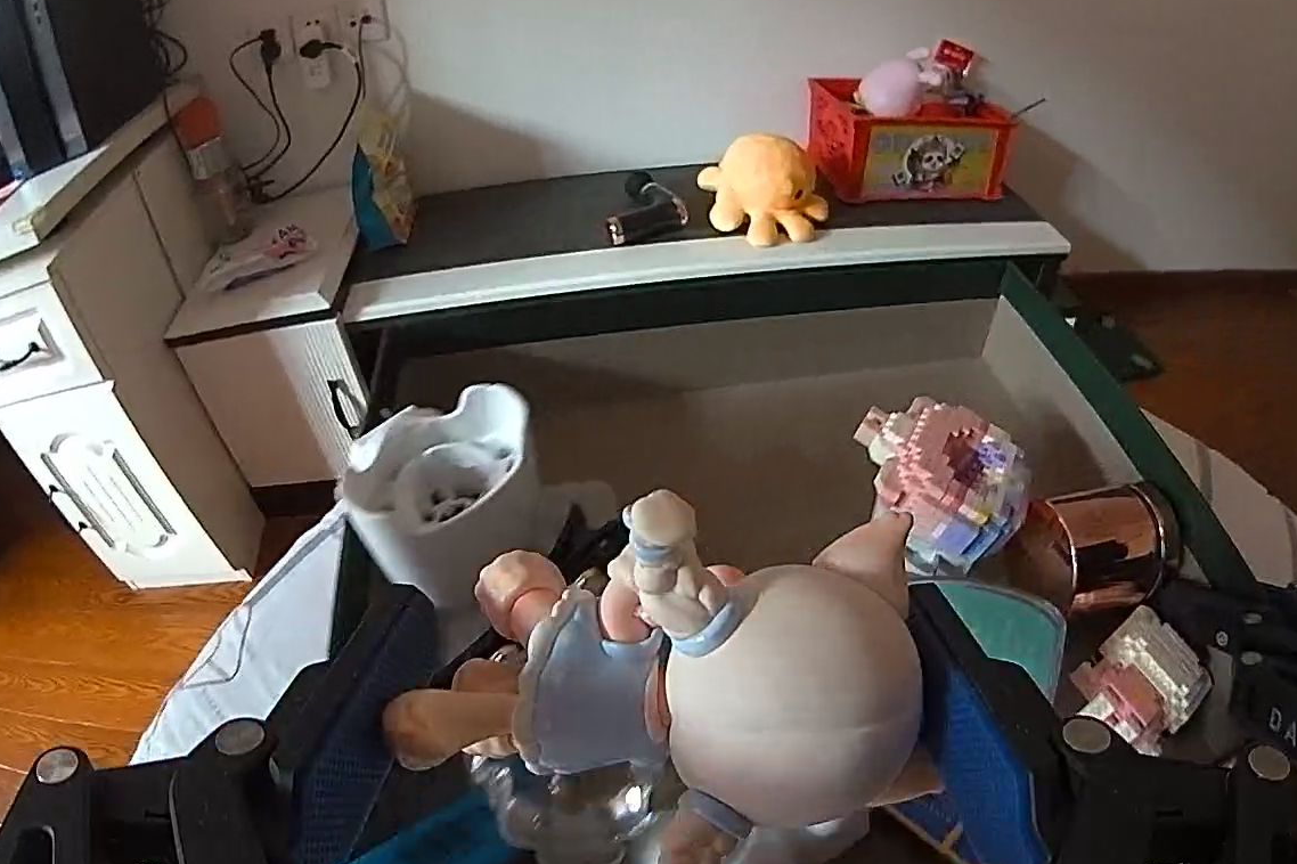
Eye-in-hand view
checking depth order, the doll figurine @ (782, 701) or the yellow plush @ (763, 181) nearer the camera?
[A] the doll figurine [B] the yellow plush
[A] the doll figurine
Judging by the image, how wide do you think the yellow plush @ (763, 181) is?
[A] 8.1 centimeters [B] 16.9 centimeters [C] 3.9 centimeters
[B] 16.9 centimeters
